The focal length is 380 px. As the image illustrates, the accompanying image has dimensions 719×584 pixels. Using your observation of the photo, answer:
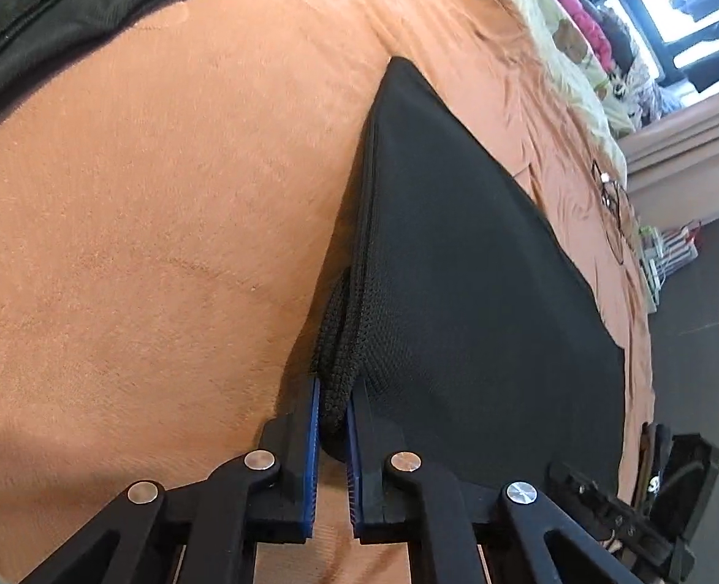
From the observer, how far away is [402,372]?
189 mm

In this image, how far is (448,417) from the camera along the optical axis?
0.212 m

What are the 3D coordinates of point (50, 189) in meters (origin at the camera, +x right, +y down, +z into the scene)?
(-0.127, -0.043, 0.113)

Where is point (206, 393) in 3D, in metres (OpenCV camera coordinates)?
(-0.063, 0.043, 0.145)

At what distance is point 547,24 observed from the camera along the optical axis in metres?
1.090

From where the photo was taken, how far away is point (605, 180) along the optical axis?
0.863 m

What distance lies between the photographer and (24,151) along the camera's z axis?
10.4 centimetres

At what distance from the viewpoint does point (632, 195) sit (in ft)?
4.918

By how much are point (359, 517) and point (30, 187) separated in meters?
0.165

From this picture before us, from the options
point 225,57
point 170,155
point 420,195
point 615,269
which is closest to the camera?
point 170,155

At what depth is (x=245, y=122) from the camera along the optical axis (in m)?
0.190

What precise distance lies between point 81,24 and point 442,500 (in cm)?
23.6

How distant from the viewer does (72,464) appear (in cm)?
10.0

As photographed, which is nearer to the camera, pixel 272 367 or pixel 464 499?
pixel 464 499

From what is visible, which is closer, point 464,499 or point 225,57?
point 464,499

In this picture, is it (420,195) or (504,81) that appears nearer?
(420,195)

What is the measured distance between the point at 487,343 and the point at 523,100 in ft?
1.906

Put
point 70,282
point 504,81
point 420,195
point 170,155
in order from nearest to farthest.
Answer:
point 70,282 < point 170,155 < point 420,195 < point 504,81

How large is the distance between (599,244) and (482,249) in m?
0.578

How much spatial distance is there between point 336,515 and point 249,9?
1.097ft

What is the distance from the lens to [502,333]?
0.271 metres

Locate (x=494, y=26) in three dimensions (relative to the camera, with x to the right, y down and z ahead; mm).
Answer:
(316, -586, 651)

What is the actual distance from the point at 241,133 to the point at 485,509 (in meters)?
0.201
